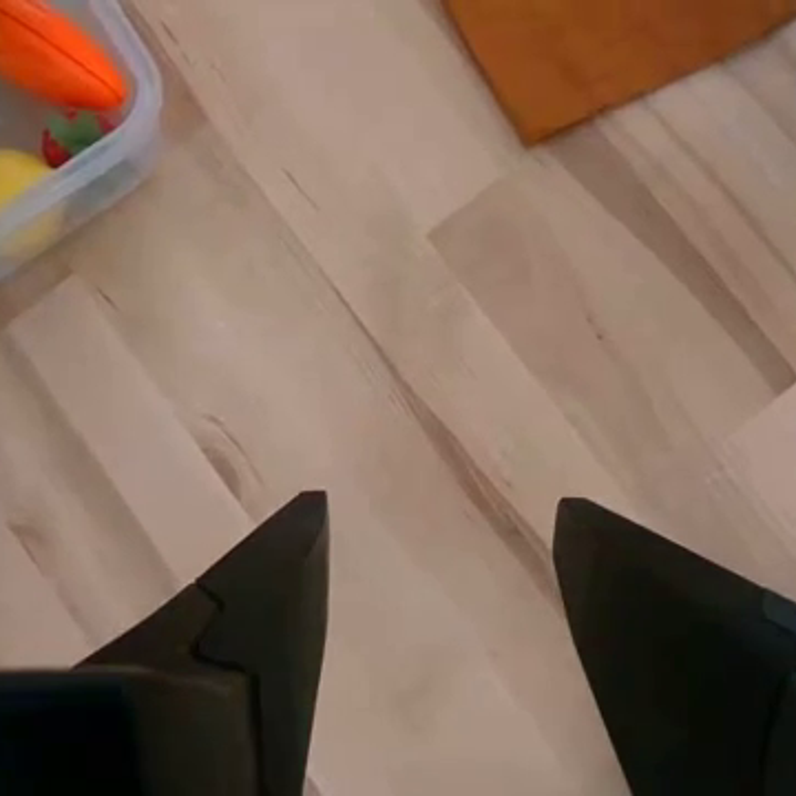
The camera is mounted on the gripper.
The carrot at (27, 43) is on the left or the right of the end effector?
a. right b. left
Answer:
b
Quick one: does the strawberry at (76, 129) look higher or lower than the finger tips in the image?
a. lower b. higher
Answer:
b
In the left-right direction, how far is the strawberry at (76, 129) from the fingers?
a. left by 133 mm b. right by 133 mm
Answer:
a
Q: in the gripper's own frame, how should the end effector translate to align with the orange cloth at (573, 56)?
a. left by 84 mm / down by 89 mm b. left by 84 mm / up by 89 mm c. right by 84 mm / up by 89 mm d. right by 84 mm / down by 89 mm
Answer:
c
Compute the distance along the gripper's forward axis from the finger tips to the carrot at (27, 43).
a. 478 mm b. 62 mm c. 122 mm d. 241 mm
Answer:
d
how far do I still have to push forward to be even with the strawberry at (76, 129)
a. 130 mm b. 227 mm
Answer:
b
